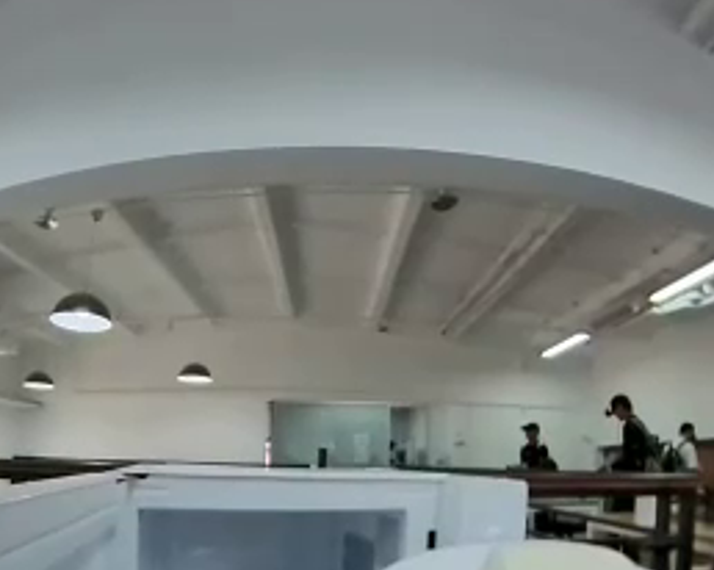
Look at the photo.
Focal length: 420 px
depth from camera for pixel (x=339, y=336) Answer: 446 centimeters
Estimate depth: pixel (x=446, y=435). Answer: 424 centimeters
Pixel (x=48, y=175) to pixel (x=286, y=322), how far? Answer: 310 centimeters
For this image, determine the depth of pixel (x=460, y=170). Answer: 171 centimeters
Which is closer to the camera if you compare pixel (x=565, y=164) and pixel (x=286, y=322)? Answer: pixel (x=565, y=164)
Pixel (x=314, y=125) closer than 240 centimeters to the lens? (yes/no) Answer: yes
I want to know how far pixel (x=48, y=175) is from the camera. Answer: 151 centimeters
